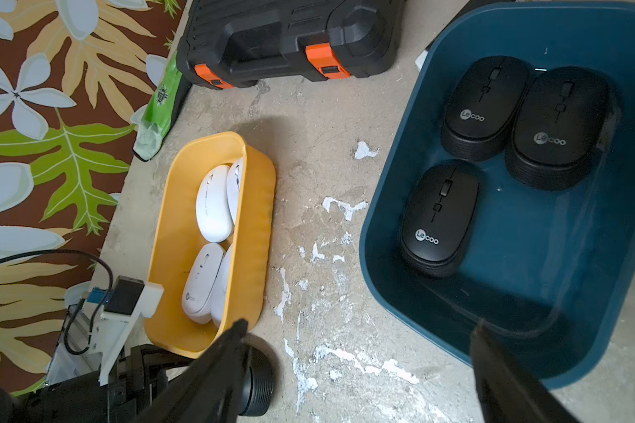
Q1. Which would you need a bigger bag to carry, the dark teal plastic tub at (544, 276) or the white mouse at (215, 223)?
a) the white mouse
b) the dark teal plastic tub
A1. b

Q2. If you could just squeeze the white mouse through an opening, would the dark teal plastic tub at (544, 276) make it through that same opening?
a) no
b) yes
A2. a

Q3. Suppose a robot must pull the yellow bin at (182, 336), not push it, so it lines up with the image centre. Which side of the yellow bin at (182, 336) should the gripper hold, left or right?
a) left
b) right
A3. b

Q4. If you pull the white mouse toward the centre of the photo, on which side of it are you, right or left?
a) left
b) right
A4. b

